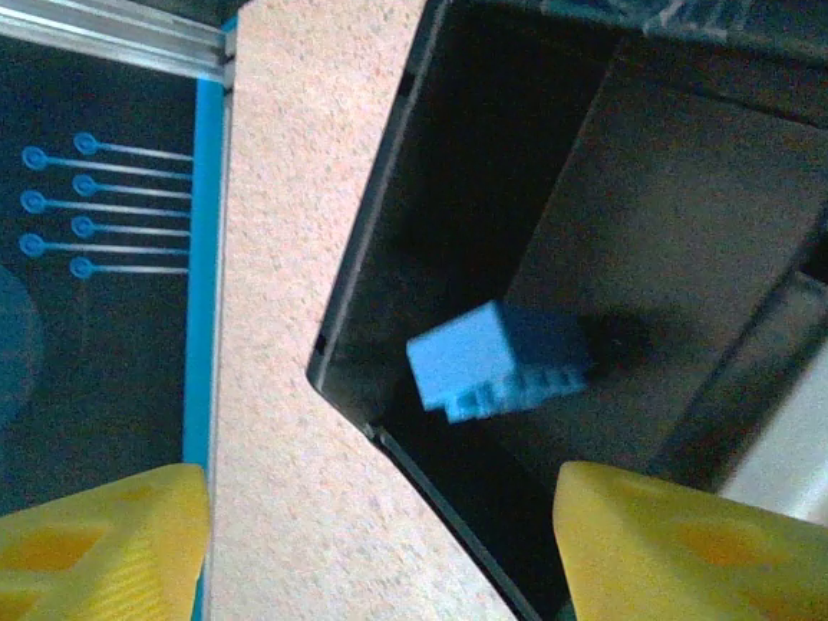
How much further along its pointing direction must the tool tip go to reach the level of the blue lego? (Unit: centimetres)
About 6.4 centimeters.

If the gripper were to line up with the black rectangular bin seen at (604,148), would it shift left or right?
Right.

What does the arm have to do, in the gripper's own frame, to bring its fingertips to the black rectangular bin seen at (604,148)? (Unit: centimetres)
Right: 7.7 centimeters, up: 2.9 centimeters and forward: 12.4 centimeters.

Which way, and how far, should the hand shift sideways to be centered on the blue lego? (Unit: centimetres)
Right: 3.4 centimeters.

